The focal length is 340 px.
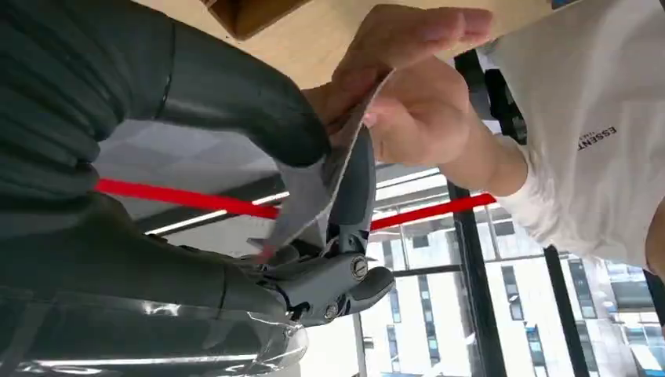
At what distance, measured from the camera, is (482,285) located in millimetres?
2795

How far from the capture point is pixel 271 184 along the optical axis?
137.35 inches

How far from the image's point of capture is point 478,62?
0.74 m

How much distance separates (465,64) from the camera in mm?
748

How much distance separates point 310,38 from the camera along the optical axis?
1.565 ft

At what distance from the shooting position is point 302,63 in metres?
0.53

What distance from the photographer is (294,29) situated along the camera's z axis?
45.5cm

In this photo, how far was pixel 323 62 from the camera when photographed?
533 millimetres
